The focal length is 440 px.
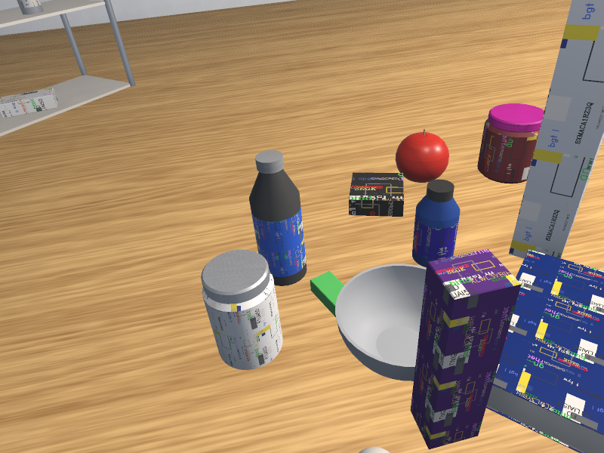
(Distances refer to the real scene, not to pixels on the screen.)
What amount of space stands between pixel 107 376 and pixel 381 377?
279 mm

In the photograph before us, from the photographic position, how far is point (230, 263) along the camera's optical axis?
1.359ft

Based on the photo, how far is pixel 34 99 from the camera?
111.9 centimetres

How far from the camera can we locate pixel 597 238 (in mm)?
569

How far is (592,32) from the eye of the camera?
392 mm

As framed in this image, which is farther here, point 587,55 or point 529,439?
point 587,55

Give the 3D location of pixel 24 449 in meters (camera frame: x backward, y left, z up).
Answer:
(-0.396, 0.249, -0.200)

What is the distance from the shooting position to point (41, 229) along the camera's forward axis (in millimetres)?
692

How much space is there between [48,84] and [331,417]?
140.3cm

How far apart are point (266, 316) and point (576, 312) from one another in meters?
0.301

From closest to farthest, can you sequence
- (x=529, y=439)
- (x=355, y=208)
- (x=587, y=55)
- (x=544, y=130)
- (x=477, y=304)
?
(x=477, y=304), (x=529, y=439), (x=587, y=55), (x=544, y=130), (x=355, y=208)

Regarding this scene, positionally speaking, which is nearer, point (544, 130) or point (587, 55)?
point (587, 55)

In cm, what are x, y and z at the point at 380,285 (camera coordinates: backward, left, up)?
(-48.0, -8.6, -6.5)

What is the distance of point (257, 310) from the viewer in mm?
400

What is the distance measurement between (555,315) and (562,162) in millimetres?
160

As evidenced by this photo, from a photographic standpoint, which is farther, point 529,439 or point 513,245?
point 513,245

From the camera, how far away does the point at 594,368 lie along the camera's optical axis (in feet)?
1.240

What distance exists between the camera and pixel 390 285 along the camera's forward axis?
1.578 feet

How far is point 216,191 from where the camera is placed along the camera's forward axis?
745 mm

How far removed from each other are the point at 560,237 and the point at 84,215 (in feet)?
2.243

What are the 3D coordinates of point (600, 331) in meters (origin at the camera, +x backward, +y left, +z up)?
(-0.409, -0.277, -0.097)

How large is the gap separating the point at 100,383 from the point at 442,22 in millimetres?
1653

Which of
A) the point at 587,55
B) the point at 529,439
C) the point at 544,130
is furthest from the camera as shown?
the point at 544,130
